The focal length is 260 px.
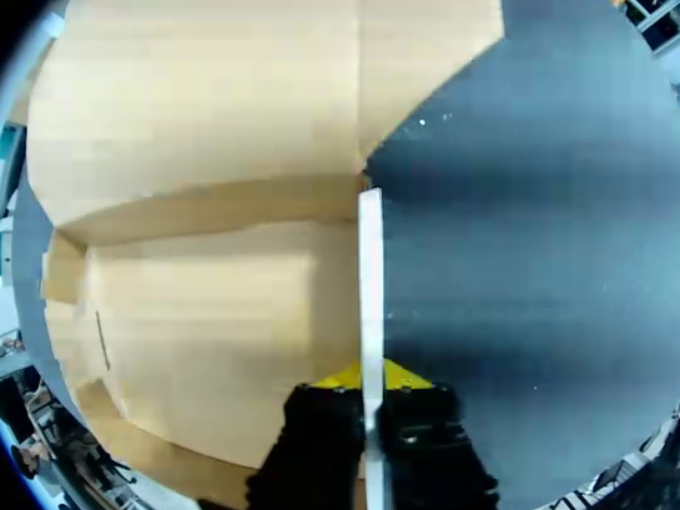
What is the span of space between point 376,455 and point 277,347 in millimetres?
62

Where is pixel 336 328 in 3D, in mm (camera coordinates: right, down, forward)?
(-2, 31, 107)

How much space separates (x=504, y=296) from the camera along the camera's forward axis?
0.331 ft

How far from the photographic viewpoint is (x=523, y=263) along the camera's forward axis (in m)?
0.100

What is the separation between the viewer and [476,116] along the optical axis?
10.3cm

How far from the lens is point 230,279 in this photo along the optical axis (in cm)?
11.2

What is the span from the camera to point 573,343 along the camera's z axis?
95mm

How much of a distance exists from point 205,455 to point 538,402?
0.205 m

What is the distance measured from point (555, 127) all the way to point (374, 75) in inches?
4.18

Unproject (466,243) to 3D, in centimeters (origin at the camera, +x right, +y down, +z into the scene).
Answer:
(5.4, -0.5, 10.3)

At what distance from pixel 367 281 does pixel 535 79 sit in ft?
0.526

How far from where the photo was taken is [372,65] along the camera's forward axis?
109mm

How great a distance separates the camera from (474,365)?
3.98 inches

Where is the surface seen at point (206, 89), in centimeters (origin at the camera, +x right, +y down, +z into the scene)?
(-8.4, -9.9, 12.0)

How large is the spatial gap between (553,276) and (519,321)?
0.098 ft

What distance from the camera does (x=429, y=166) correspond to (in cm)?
10.5

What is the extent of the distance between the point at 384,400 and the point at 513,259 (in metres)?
0.084

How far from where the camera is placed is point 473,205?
0.103 metres
